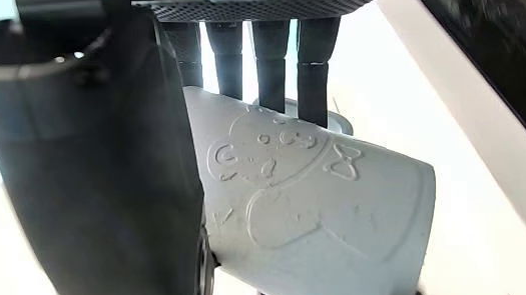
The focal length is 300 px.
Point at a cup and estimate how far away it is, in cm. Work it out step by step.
Position in the image: (323, 221)
Endpoints: (265, 294), (322, 128)
Span in pixels = √((322 − 265)² + (294 − 128)²) = 176 px
Real span ≈ 5.2 cm
Distance = focal length × real span / span in pixels = 300 × 5.2 / 176 = 8.9 cm
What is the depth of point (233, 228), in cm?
8.9
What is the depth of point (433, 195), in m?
0.084
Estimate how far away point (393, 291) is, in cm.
7.5
